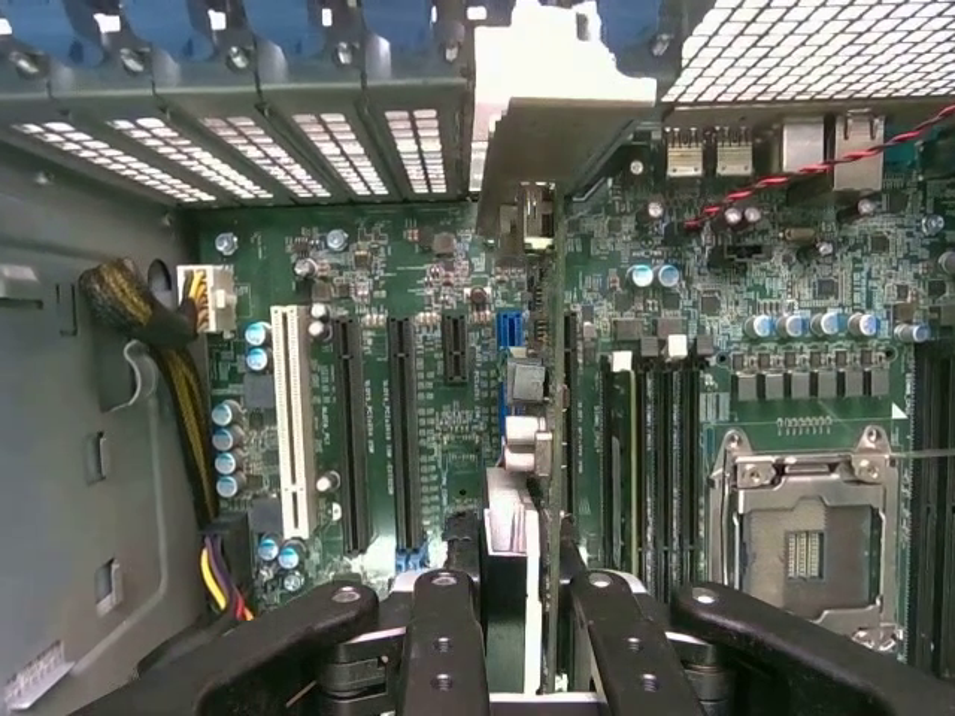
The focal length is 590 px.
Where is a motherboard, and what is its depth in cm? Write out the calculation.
Pixel: (743, 346)
Edges: (211, 381), (922, 406)
Size in the image = sqrt((922 - 211)^2 + (406 - 381)^2) = 711 px
Real size ≈ 27.7 cm
Distance from the camera = focal length * real size / size in the image = 590 * 27.7 / 711 = 23.0 cm
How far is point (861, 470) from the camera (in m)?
0.226
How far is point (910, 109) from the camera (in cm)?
19.4
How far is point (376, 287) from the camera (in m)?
0.223
